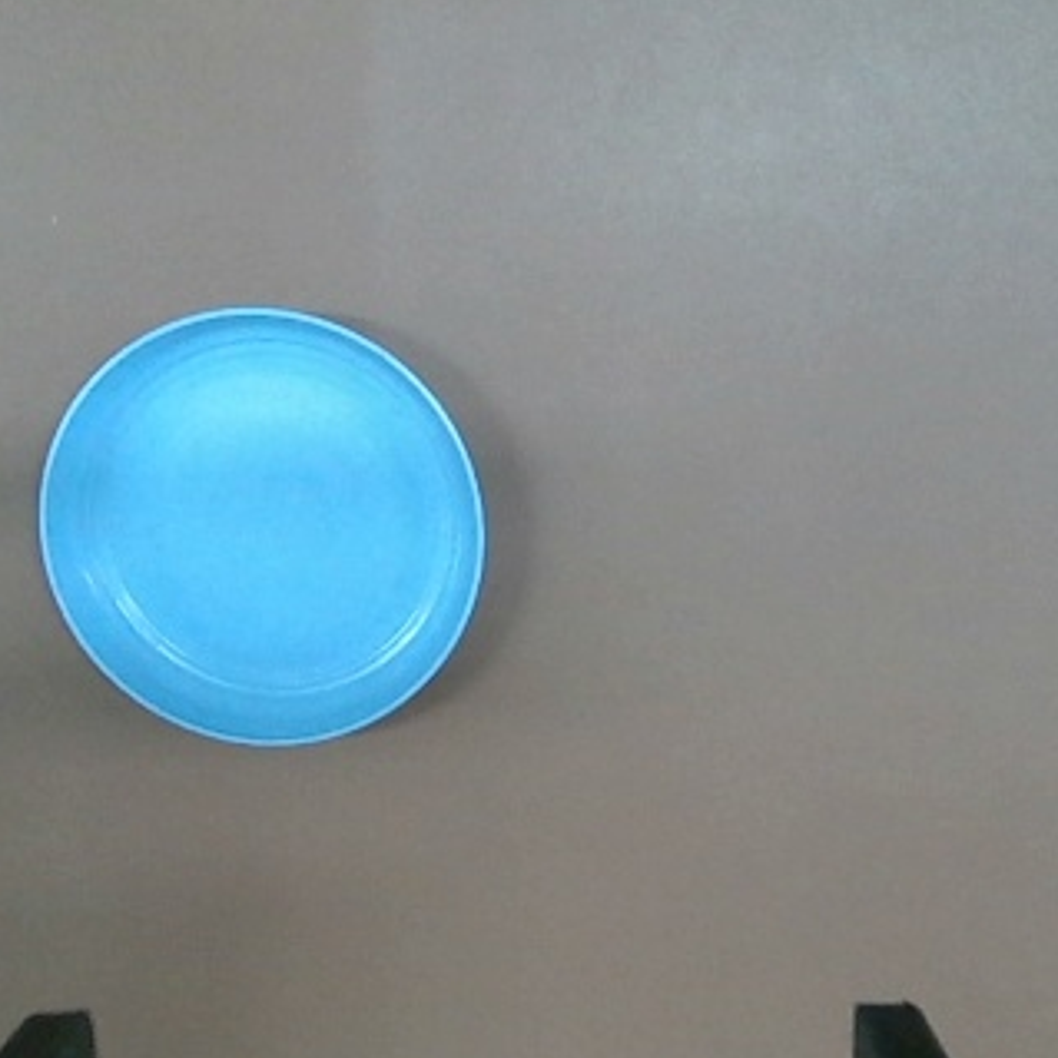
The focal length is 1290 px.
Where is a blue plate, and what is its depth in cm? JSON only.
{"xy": [263, 525], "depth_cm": 58.1}
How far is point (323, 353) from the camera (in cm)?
55.8
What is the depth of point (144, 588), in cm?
58.7
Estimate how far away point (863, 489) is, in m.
0.581
